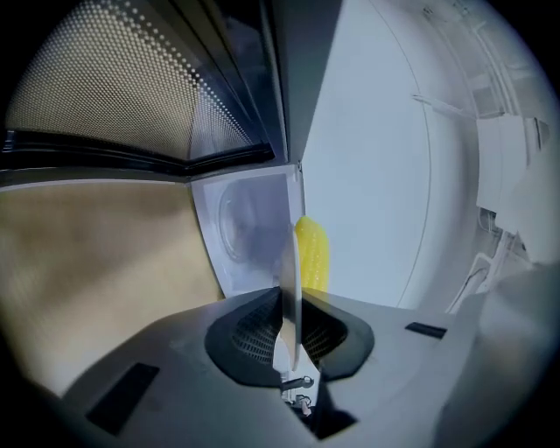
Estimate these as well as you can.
Point (x=255, y=259) is at a depth of 0.32 m.
The corn at (x=314, y=255) is at a depth of 0.12 m.
Point (x=248, y=176) is at a depth of 0.22 m.
The microwave at (x=249, y=232) is at a depth of 0.29 m.
The plate at (x=289, y=272) is at a depth of 0.10 m.
